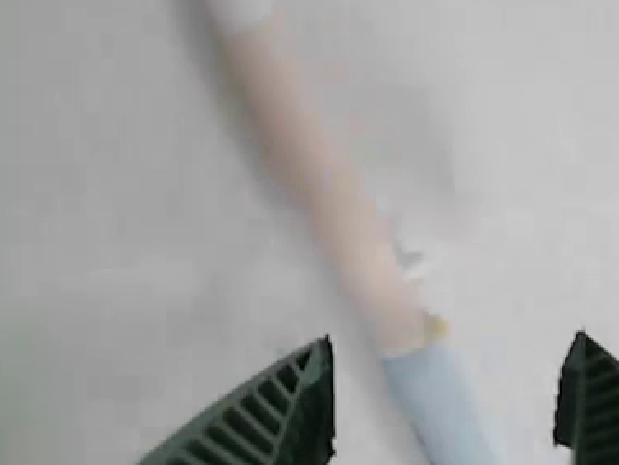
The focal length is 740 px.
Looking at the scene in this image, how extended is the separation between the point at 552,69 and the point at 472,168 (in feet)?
0.101

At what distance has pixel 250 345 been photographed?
0.162 metres

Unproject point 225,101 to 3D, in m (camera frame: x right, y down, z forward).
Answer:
(-0.017, -0.027, 0.154)

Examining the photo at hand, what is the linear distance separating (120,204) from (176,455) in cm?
6.7

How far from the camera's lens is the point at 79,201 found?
15.2cm

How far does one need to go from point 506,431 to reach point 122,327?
0.093 meters

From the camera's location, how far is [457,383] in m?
0.173

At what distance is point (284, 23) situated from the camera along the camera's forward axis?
0.508 feet

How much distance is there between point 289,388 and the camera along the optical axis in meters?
0.119

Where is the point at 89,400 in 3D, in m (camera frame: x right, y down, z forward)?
(-0.044, 0.034, 0.155)

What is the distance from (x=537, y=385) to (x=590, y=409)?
7.1cm

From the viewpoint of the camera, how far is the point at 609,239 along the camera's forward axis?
182 millimetres

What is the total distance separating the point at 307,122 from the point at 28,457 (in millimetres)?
86

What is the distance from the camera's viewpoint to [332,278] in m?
0.165

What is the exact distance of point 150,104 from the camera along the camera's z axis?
0.496 ft

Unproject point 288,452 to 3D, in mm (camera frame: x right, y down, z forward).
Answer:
(-3, 31, 105)

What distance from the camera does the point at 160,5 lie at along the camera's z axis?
14.9cm

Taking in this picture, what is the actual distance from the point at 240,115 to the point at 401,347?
63 mm
